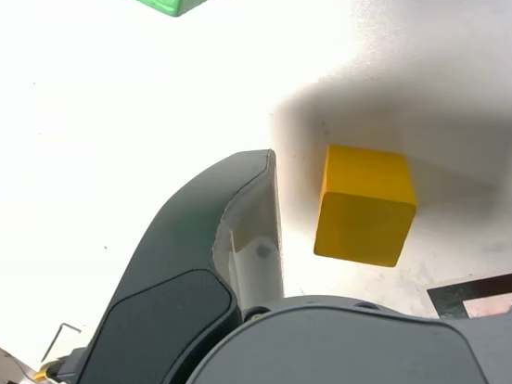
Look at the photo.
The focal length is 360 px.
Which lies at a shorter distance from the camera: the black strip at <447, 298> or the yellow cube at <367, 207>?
The yellow cube.
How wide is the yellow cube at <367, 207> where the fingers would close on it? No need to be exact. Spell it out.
Four centimetres.
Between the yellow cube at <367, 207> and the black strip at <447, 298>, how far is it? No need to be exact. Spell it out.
Thirteen centimetres.
